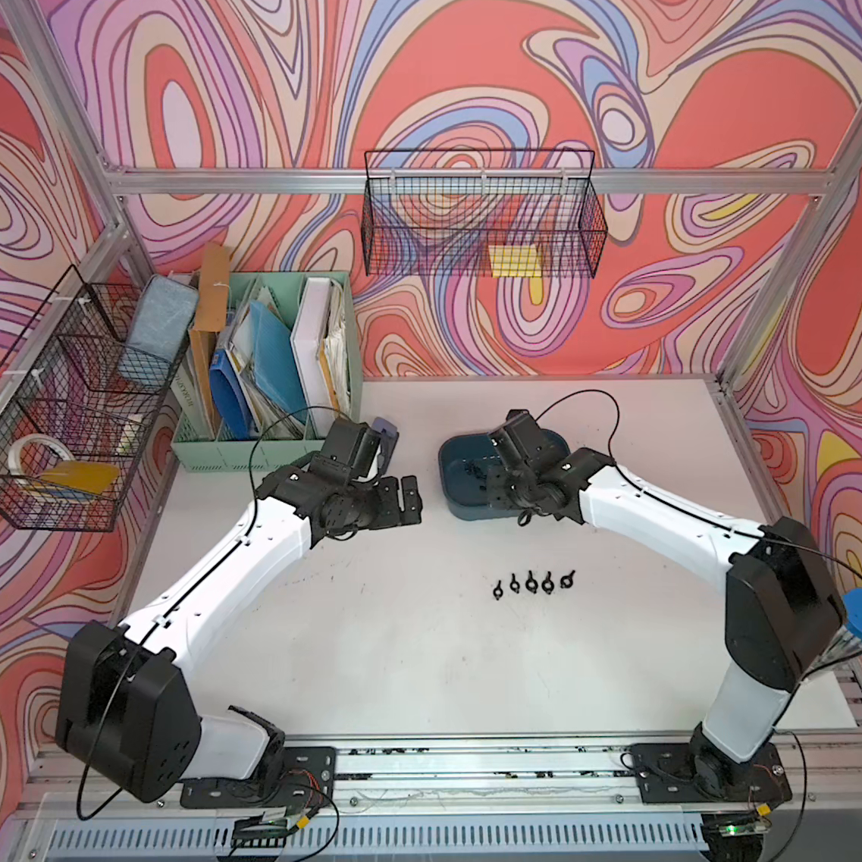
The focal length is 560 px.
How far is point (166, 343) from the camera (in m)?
0.833
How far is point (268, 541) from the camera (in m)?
0.518
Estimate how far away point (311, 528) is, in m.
0.560
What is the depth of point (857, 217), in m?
0.895
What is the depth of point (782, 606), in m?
0.469
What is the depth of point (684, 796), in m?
0.732
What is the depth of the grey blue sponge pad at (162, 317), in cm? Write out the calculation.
Edges: (144, 353), (180, 281)
Physical size ≈ 11.9 cm
Size in pixels = sqrt((180 - 144)^2 + (353 - 281)^2) = 80 px
Depth = focal length * physical size / size in pixels = 560 * 11.9 / 80 = 83.3 cm
